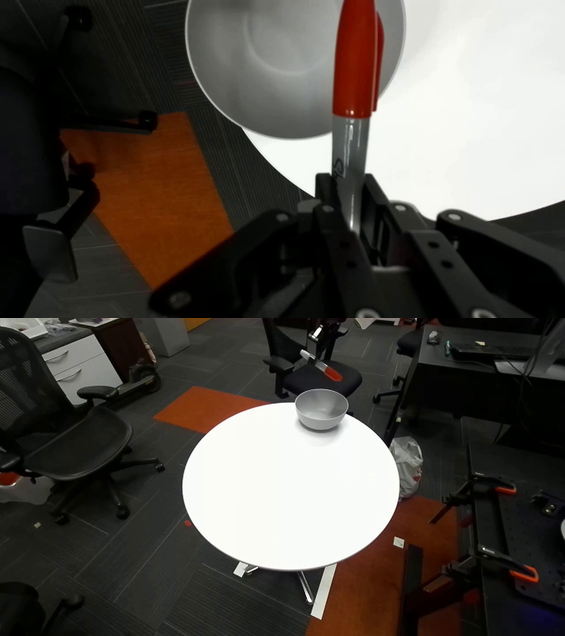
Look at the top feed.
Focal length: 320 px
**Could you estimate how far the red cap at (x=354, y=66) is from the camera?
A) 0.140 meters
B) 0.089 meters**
A

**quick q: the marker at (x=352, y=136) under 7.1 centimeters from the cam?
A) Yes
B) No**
B

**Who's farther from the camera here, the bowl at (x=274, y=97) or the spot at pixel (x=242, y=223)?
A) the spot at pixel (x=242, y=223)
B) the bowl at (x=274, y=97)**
A

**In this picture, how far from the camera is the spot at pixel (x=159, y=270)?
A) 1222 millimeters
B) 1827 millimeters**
B

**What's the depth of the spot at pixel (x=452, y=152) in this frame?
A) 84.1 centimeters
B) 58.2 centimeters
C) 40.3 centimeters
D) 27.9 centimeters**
C

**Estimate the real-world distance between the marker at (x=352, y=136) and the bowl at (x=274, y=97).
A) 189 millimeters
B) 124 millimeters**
A

